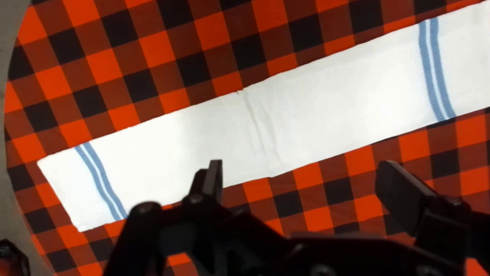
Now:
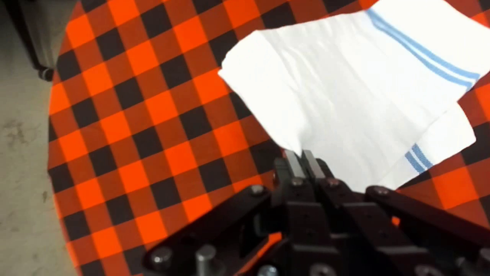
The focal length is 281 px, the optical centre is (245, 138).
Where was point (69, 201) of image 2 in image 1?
[30, 199]
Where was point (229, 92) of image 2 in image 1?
hidden
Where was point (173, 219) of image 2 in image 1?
hidden
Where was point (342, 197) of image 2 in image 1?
on the gripper
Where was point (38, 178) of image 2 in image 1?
out of view
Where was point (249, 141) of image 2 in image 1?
hidden
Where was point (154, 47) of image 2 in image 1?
[120, 64]
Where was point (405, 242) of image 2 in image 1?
on the gripper
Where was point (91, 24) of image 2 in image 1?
[43, 24]
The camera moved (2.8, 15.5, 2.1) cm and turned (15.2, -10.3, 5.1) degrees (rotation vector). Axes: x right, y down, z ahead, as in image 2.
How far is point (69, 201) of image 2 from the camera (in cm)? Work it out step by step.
Match in image 1: (30, 199)
Lens distortion: small
Corrected for the turn = (30, 199) rotated by (-15.2, 10.3, -5.1) degrees = (94, 289)
Shift in y = 289 - 201 = 88 px
Pixels from centre = 289 - 138 = 151 px
Depth = (focal length * move down - pixels from centre * move ahead) / shift = (281 * 15.5 - 151 * 2.1) / 88 = (4355.5 - 317.1) / 88 = 4038.4 / 88 = 45.9 cm
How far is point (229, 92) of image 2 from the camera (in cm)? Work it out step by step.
Match in image 1: hidden, so can't triangulate
Estimated depth: about 40.0 cm
